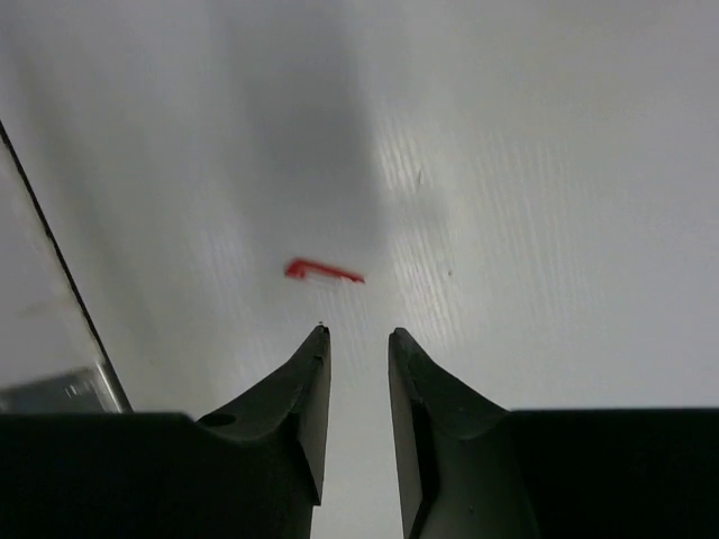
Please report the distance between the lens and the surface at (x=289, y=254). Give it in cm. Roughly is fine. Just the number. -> 28
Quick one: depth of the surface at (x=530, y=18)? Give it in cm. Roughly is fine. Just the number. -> 25
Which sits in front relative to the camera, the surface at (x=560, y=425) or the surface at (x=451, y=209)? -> surface at (x=560, y=425)
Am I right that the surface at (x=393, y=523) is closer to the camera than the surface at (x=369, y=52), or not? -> no
